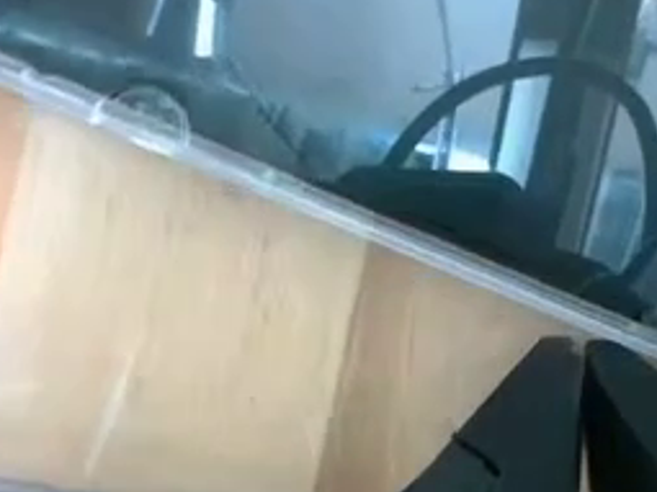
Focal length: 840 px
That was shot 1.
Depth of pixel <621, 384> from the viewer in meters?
0.084 m
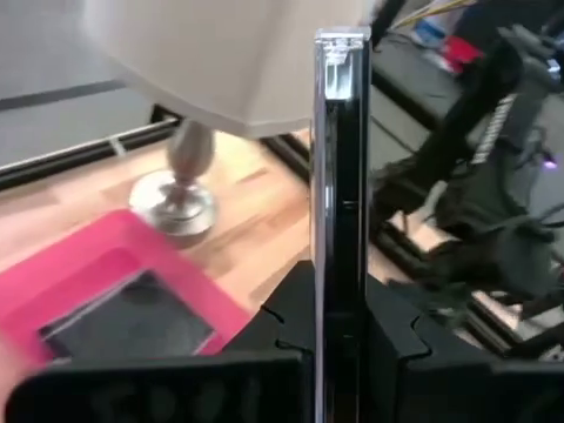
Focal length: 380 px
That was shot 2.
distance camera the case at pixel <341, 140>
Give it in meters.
0.074 m
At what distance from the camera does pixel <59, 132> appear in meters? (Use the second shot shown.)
1.740 m
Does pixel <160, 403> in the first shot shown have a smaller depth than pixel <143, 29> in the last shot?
Yes
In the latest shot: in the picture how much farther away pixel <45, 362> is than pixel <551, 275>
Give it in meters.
0.076 m
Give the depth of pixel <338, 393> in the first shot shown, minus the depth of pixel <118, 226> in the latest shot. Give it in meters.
-0.441 m
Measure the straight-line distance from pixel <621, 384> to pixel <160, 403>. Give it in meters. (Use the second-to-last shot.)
0.053 m
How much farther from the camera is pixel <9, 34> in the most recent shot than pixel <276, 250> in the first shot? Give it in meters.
1.907 m
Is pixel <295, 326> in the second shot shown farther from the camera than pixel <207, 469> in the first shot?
No
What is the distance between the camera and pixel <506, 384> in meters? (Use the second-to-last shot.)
0.088 m
